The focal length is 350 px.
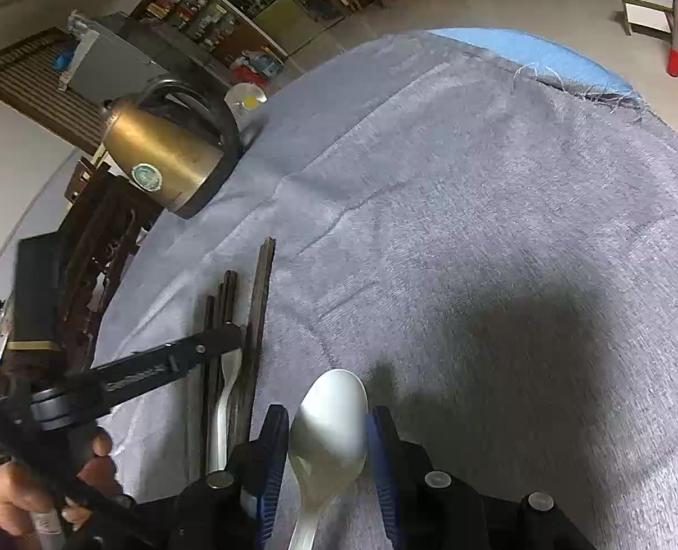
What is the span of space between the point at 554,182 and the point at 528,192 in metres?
0.017

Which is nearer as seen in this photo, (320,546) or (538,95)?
(320,546)

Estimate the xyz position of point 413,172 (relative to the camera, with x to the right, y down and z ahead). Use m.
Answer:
(0.052, -0.072, 0.231)

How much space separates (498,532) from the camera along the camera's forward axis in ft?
0.189

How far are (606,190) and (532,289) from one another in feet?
0.236

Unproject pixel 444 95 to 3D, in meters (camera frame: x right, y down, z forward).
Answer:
(0.090, -0.157, 0.258)

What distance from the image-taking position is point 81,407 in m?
0.107

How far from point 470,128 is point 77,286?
0.808 m

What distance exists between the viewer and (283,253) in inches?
11.01

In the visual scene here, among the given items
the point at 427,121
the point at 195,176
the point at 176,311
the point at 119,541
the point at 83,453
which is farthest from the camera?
the point at 195,176

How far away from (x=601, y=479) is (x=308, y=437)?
4.78 inches

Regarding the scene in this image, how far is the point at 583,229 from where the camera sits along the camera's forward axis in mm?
137

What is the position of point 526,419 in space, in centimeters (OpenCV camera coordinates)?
(7.8, 5.6, 11.6)

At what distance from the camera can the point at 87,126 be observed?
2059 mm

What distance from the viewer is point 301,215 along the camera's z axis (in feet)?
0.956

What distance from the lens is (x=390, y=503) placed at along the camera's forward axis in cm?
7.0

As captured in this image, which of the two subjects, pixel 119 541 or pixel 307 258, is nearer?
pixel 119 541

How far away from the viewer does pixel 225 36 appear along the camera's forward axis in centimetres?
340.3

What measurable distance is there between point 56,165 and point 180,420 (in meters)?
2.478

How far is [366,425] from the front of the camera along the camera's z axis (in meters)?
0.126

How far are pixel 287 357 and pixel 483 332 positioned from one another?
125mm

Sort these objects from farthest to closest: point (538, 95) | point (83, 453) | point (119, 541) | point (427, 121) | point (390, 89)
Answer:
point (390, 89)
point (427, 121)
point (538, 95)
point (83, 453)
point (119, 541)
